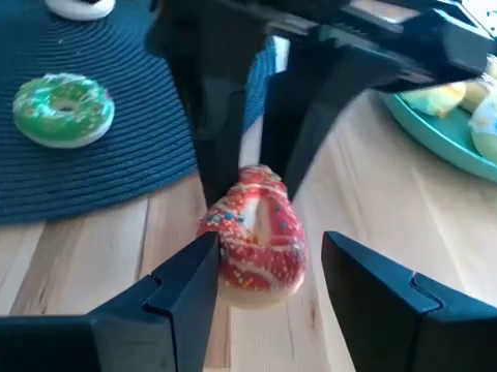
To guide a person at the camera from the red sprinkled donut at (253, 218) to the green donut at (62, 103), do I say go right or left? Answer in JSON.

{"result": "left"}

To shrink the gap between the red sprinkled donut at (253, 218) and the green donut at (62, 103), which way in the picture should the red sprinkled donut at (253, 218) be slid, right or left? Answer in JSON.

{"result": "left"}

